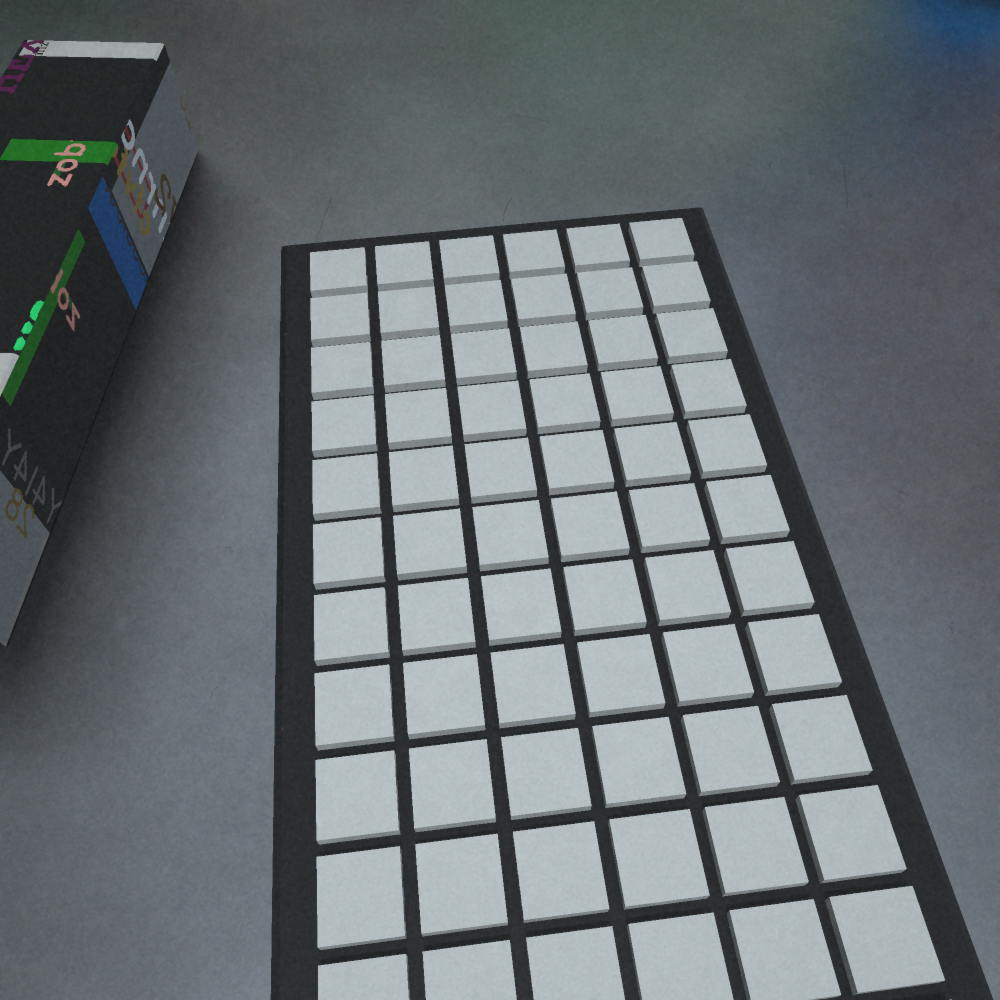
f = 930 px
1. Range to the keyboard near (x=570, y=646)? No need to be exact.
21 cm
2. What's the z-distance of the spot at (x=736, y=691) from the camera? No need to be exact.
20 cm
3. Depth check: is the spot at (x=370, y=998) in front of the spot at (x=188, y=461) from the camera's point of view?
yes
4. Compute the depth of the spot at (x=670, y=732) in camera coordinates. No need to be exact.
19 cm
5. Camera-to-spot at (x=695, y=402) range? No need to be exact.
24 cm
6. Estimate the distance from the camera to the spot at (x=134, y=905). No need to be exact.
19 cm
